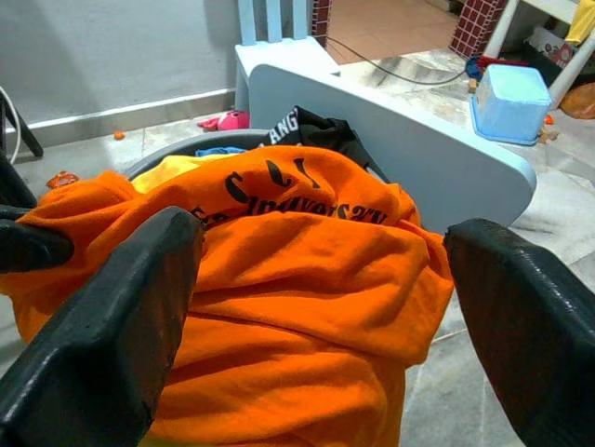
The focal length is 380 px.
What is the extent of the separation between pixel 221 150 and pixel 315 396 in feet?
1.001

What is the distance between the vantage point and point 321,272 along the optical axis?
0.796 ft

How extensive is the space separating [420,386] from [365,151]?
2.141ft

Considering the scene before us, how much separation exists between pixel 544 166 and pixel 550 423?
1.643 meters

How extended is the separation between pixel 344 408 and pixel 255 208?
13.4 centimetres

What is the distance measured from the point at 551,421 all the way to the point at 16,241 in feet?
0.821

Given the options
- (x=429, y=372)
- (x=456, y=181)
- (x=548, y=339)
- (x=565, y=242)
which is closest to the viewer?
(x=548, y=339)

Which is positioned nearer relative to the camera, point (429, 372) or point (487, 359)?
point (487, 359)

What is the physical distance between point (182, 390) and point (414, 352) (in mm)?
158

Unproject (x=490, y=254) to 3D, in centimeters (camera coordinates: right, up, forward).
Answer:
(4.1, -0.7, 8.0)

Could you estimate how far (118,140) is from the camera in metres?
1.402

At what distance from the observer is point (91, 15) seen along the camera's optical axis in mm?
1137

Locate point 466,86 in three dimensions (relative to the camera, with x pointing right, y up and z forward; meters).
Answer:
(0.793, 0.622, 1.773)

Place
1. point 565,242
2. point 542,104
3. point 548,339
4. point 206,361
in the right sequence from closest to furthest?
point 548,339
point 206,361
point 565,242
point 542,104

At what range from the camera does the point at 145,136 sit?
1422mm

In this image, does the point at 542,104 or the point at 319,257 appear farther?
the point at 542,104

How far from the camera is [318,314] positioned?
0.781ft

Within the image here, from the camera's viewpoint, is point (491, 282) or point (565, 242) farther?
point (565, 242)

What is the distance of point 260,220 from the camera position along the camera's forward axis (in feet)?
0.781

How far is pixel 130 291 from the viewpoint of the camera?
6.3 centimetres

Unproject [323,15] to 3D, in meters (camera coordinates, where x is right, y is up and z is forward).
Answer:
(0.102, 0.756, 1.410)

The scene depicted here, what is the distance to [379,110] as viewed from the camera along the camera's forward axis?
16.94 inches

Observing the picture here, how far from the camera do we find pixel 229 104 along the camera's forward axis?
151.1cm
